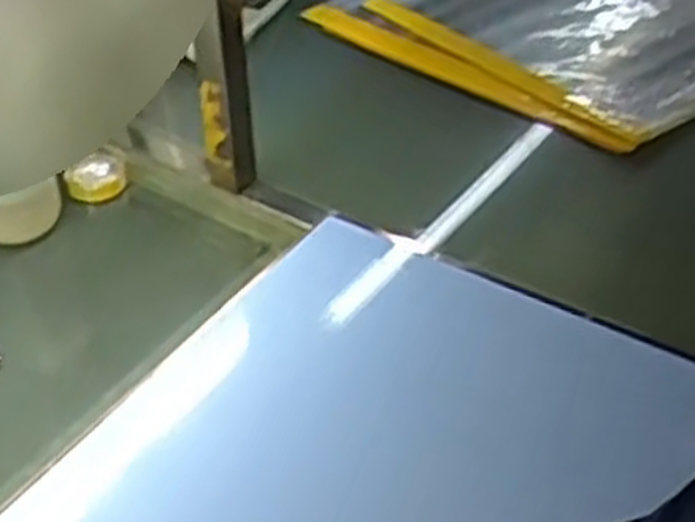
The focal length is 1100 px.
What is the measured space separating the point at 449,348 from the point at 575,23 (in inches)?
21.59

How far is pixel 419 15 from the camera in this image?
1.288 metres

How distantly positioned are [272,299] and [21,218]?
23.8 centimetres

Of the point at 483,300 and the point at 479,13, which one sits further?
the point at 479,13

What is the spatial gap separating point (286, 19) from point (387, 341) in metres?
0.516

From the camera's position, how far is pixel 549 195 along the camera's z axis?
1.187 m

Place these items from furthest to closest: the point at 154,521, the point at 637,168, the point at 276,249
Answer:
the point at 637,168, the point at 276,249, the point at 154,521

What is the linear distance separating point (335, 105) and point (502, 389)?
531mm

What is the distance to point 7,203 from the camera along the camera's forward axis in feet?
3.120

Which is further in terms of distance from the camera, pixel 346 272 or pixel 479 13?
pixel 479 13

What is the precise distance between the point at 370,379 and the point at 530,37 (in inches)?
20.78

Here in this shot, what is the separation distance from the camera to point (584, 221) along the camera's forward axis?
122.2 centimetres

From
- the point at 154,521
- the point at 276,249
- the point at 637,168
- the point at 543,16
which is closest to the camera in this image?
the point at 154,521

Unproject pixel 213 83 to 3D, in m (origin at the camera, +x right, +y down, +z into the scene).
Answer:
(-0.114, -0.150, 0.948)

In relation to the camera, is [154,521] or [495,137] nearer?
[154,521]

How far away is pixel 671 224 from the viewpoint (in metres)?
1.234

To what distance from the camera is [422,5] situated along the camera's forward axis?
1.318 metres

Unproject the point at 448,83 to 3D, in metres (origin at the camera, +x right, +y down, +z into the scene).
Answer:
(0.106, -0.186, 1.174)

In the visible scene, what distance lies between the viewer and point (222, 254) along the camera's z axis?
964 mm

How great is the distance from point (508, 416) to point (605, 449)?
80 mm

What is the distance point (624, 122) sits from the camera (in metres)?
1.059

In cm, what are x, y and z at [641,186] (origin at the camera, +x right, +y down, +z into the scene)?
(30.7, -7.7, 115.8)

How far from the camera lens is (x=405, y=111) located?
123.2 cm
